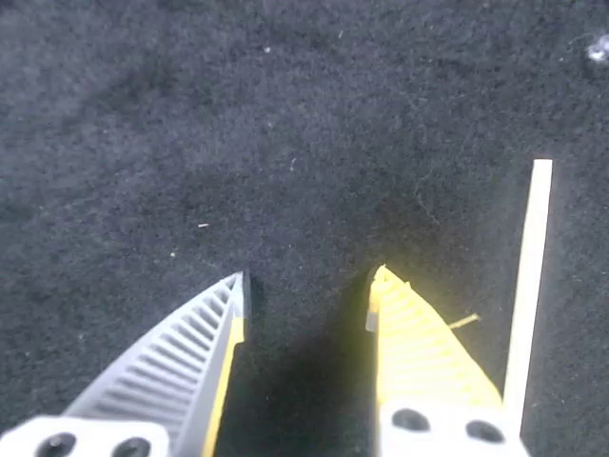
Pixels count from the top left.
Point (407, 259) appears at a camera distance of 16.0 cm.
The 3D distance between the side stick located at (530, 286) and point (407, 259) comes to 5.1 cm.
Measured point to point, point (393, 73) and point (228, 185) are 7.3 cm apart.
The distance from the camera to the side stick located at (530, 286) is 16.7 cm.
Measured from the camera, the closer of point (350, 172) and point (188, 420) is point (188, 420).
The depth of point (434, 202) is 16.2 cm.
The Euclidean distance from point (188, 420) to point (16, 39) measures 14.2 cm.
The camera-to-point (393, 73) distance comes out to 15.9 cm.
